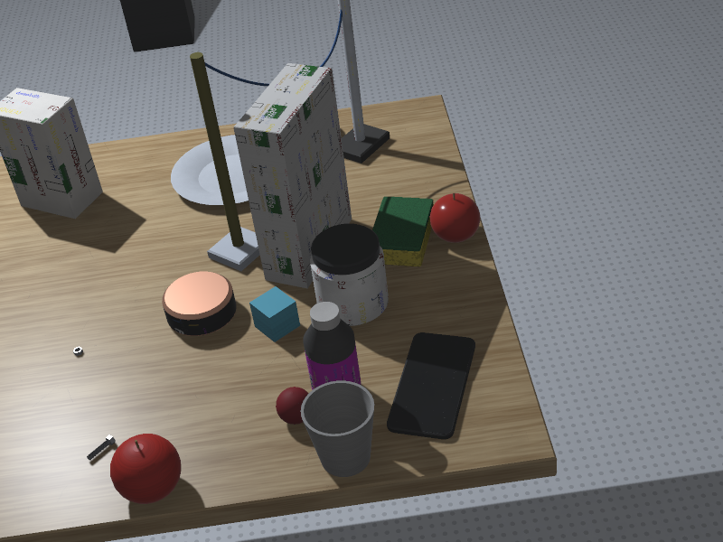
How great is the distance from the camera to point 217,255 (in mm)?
1351

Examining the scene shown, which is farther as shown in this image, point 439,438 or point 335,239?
point 335,239

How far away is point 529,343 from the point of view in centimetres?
220.7

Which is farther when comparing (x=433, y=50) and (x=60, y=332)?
(x=433, y=50)

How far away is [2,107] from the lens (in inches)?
55.33

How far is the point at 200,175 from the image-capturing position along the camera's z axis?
150.7 cm

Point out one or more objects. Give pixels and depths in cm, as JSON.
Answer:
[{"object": "block", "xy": [275, 313], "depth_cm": 121.7}, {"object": "jar", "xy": [350, 272], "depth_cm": 118.9}]

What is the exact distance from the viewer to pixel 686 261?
7.719ft

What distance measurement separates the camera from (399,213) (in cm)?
134.9

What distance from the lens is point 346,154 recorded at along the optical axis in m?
1.50

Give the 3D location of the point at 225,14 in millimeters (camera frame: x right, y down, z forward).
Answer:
(-448, -847, 3498)

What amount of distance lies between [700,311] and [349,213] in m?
1.12

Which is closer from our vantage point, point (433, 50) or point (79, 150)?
point (79, 150)

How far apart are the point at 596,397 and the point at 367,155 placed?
2.753 feet

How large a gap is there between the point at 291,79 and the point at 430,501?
37.85 inches

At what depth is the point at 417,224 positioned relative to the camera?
1329 millimetres

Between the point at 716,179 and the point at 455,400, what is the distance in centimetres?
166.4

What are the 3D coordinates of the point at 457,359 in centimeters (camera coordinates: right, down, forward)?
(10.7, 9.9, 117.5)
